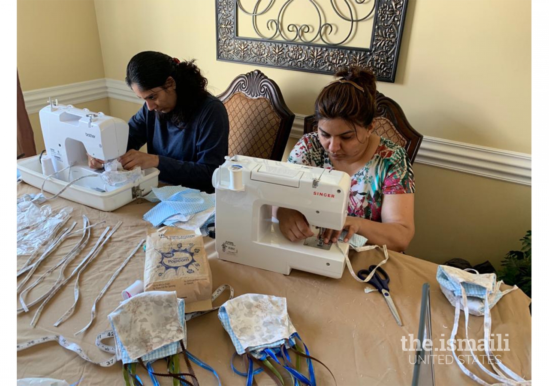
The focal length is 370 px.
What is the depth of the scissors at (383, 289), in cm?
99.7
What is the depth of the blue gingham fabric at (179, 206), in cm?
128.2
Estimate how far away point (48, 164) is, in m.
1.442
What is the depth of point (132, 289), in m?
0.904
